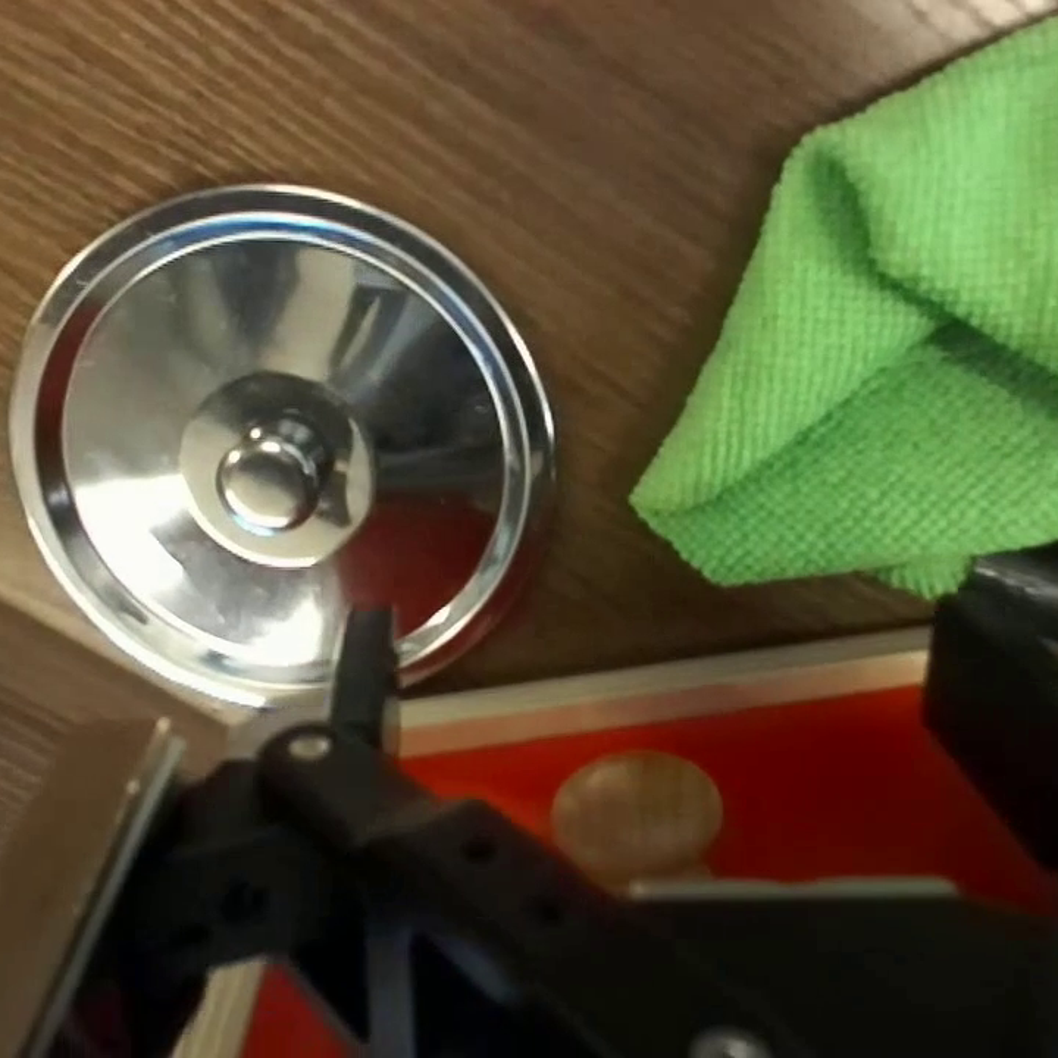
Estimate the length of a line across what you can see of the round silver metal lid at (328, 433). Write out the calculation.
True span ≈ 10.0 cm
Edges: (16, 482), (545, 400)
Span in the image = √((545 - 16)² + (482 - 400)²) = 535 px
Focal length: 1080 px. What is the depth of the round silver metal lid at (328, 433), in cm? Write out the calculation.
Distance from the camera = focal length · true span / span in the image = 1080 · 10.0 / 535 = 20.2 cm
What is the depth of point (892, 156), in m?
0.155
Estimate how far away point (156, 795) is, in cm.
10.8
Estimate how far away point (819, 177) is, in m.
0.164
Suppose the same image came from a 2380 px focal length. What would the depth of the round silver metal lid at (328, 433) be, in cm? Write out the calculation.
Distance from the camera = focal length · true span / span in the image = 2380 · 10.0 / 535 = 44.5 cm
